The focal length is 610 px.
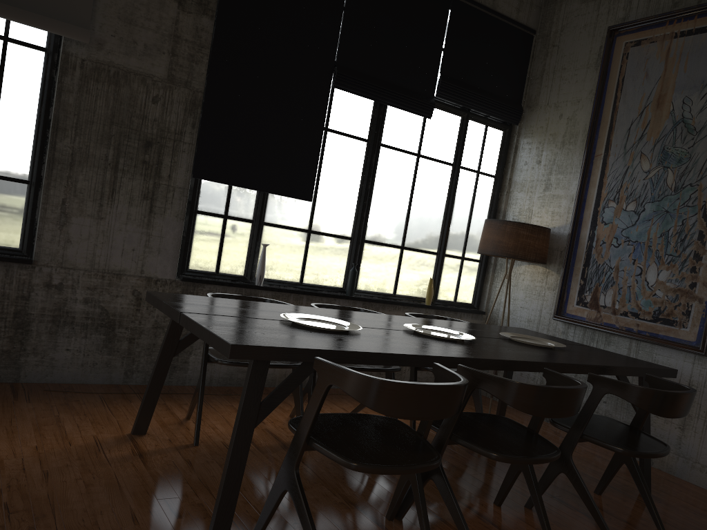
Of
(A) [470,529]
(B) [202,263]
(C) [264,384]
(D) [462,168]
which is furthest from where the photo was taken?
(D) [462,168]

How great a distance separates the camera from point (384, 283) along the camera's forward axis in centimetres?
678

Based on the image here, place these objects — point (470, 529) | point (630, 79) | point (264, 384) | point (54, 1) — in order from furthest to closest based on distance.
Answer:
1. point (630, 79)
2. point (54, 1)
3. point (470, 529)
4. point (264, 384)

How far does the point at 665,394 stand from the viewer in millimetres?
3666

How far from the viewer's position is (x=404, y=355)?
3.32 m

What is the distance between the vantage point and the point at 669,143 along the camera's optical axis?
5.71m

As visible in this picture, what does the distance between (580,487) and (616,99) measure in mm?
4157

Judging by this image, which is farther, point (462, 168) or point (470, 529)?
point (462, 168)

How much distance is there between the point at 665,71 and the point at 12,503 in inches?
246

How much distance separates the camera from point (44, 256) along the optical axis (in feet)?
16.0

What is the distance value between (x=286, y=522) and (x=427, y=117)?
4693mm

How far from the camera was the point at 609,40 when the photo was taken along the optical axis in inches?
249

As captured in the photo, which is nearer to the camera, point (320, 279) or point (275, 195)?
point (275, 195)

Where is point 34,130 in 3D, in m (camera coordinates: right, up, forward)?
(-2.51, 1.22, 4.81)

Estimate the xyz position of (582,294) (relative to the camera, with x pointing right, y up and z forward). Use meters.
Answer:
(2.37, -0.10, 6.33)

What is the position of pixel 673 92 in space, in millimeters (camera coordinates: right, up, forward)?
(2996, 1798, 5730)

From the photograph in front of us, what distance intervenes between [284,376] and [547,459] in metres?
3.33

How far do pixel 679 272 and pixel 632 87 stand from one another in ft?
6.43

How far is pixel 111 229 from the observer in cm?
512

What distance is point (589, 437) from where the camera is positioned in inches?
153

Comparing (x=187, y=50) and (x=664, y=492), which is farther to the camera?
(x=187, y=50)

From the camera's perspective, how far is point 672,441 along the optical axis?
5.45 metres

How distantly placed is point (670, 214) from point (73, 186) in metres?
5.22
